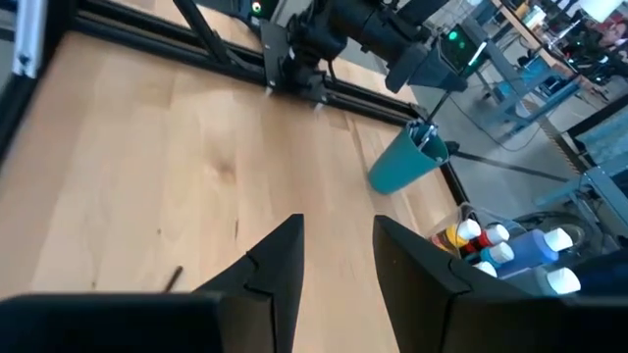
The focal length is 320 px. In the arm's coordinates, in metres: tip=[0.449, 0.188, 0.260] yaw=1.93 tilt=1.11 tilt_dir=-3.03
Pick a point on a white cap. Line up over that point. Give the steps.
White cap: at (563, 280)
Going straight down, the gripper lands: below the image
Error right in the image ≈ 0.399 m
Error up in the image ≈ 0.094 m
Image right, in the arm's axes = (cos(yaw), sin(yaw)) = (cos(1.93), sin(1.93)) = (-0.352, 0.936)
Image up, in the arm's axes = (-sin(yaw), cos(yaw)) = (-0.936, -0.352)
Move = error right × image right + error up × image up = 0.399 × (-0.352, 0.936) + 0.094 × (-0.936, -0.352) = (-0.228, 0.340) m
New position = tip + move = (0.449, 0.188) + (-0.228, 0.340) = (0.221, 0.528) m
Length of the move = √((-0.228)² + 0.340²) = 0.409 m
Lined up before the move (within 0.02 m)? 0.409 ≥ 0.02, so no
